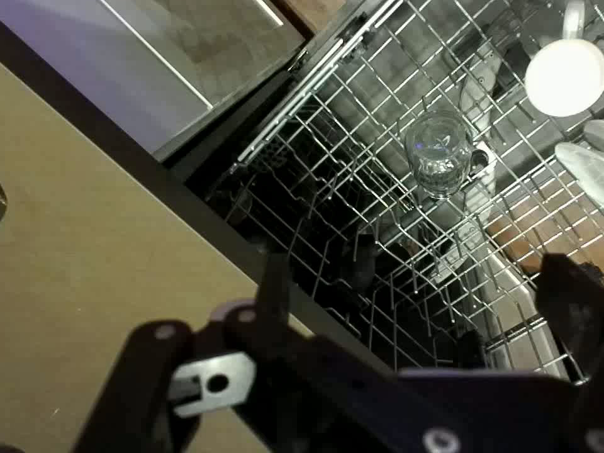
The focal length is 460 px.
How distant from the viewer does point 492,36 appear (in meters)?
0.561

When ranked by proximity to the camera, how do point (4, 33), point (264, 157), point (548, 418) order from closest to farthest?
point (548, 418) < point (4, 33) < point (264, 157)

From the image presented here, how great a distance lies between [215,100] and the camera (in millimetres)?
576

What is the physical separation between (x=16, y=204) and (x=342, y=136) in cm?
41.5

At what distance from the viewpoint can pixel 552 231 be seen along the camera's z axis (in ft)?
2.261

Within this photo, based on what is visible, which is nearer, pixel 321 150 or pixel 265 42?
pixel 321 150

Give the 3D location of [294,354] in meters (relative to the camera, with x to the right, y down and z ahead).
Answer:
(-0.001, 0.026, 0.093)

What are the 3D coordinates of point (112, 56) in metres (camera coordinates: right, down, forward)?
(-0.193, -0.175, 0.487)

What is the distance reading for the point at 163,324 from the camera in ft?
0.357

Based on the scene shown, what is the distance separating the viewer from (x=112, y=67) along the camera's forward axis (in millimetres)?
478

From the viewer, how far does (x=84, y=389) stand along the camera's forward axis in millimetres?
501

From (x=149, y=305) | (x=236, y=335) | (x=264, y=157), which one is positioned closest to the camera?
(x=236, y=335)

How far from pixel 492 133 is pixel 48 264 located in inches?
21.97

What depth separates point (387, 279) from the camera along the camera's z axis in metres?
0.771

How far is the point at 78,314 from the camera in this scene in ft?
1.478

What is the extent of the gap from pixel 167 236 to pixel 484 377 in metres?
0.334

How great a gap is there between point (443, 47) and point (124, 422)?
0.585m

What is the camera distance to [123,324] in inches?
17.62

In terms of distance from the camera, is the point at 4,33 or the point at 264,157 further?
the point at 264,157

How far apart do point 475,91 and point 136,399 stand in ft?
2.058

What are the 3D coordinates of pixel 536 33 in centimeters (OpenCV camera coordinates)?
(29.1, -24.0, 55.7)

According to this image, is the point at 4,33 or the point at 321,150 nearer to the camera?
the point at 4,33

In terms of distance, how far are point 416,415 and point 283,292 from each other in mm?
62
